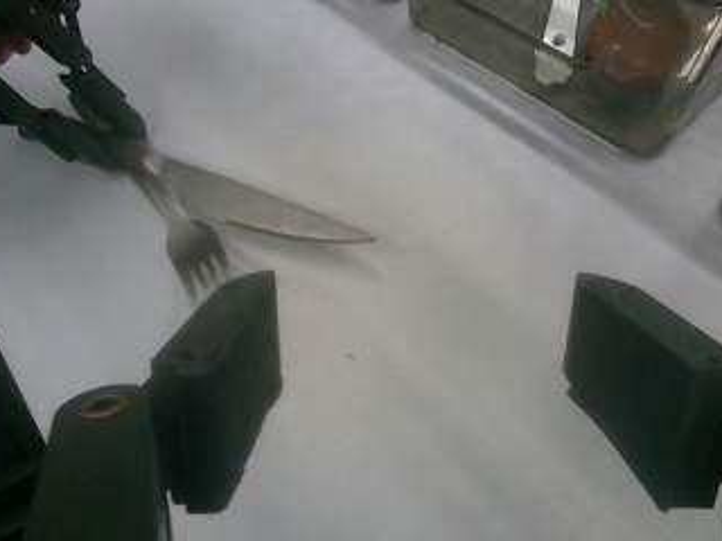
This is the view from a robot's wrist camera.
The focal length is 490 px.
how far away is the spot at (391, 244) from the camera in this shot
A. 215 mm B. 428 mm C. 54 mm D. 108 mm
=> A. 215 mm
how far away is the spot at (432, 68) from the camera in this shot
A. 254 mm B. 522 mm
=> A. 254 mm
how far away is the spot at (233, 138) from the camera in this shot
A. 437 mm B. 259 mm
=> B. 259 mm
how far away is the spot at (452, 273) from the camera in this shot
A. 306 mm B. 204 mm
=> B. 204 mm
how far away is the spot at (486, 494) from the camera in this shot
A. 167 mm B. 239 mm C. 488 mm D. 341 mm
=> A. 167 mm
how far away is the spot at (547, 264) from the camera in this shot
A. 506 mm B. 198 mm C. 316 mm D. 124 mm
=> B. 198 mm
